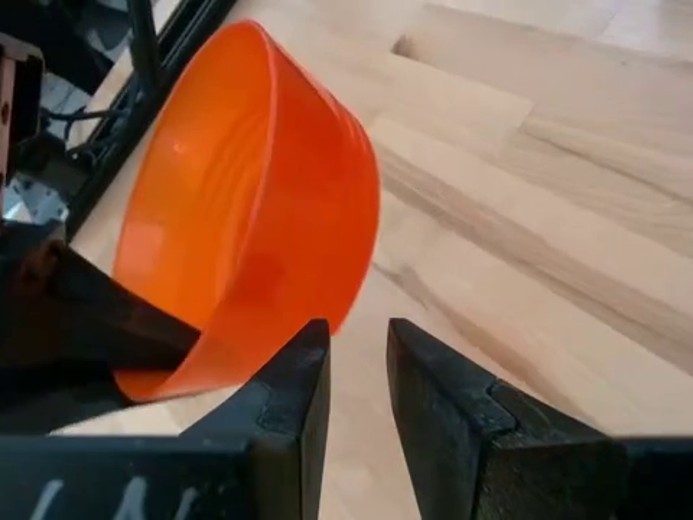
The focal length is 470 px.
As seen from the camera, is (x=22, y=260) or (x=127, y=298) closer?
(x=22, y=260)

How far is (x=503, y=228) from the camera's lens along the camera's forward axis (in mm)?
274

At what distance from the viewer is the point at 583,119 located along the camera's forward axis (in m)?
0.272

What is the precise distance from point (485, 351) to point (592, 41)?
195mm

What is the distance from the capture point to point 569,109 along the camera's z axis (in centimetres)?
27.8

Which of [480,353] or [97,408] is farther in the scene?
[480,353]

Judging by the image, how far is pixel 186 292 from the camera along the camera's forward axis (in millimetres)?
188

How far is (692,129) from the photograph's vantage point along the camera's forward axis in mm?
241

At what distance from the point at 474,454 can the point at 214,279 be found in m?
0.150

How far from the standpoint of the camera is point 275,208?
0.113 m

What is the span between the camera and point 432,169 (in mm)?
313

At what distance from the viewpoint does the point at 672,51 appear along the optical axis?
10.19 inches

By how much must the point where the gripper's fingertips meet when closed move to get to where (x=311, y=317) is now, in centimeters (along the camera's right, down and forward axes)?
(-1.4, -0.5, 1.9)

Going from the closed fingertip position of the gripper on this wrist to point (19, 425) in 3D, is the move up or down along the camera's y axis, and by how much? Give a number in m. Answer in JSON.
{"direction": "down", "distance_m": 0.030}

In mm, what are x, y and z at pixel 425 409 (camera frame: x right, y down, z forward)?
(14, 26, 82)

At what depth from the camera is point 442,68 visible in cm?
33.8

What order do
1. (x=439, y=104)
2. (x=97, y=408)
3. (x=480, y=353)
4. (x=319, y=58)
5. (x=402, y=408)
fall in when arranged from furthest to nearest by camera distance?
(x=319, y=58) > (x=439, y=104) > (x=480, y=353) > (x=97, y=408) > (x=402, y=408)

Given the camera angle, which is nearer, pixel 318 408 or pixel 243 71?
pixel 318 408

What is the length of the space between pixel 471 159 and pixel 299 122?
0.204 m

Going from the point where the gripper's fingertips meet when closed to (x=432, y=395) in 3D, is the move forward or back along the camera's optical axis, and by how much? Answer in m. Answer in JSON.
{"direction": "back", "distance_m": 0.032}

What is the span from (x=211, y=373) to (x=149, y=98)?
0.475m

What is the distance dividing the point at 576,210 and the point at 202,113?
0.197 m

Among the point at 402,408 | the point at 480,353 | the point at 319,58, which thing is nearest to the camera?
the point at 402,408

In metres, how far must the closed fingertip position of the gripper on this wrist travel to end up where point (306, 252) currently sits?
0.029

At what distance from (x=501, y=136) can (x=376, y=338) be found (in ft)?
0.484

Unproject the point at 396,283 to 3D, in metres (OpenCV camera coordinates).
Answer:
(0.031, 0.015, 0.298)

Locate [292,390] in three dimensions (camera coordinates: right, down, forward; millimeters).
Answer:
(-8, 20, 70)
